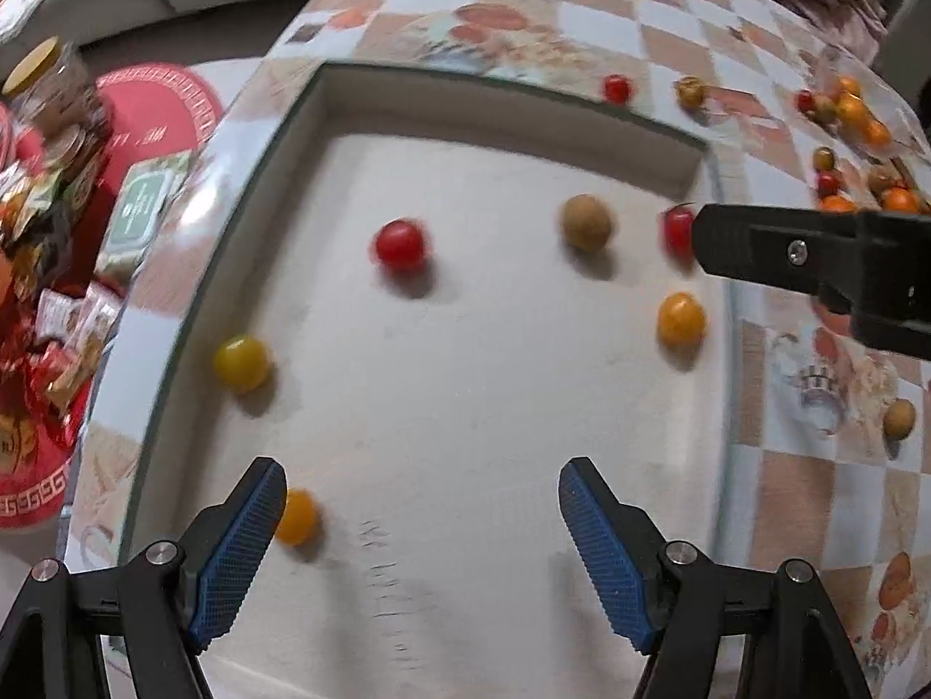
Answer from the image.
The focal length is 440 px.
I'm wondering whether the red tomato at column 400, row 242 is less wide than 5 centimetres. Yes
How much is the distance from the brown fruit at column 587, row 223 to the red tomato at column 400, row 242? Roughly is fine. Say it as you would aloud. Eight centimetres
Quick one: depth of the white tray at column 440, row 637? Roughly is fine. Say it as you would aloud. Fourteen centimetres
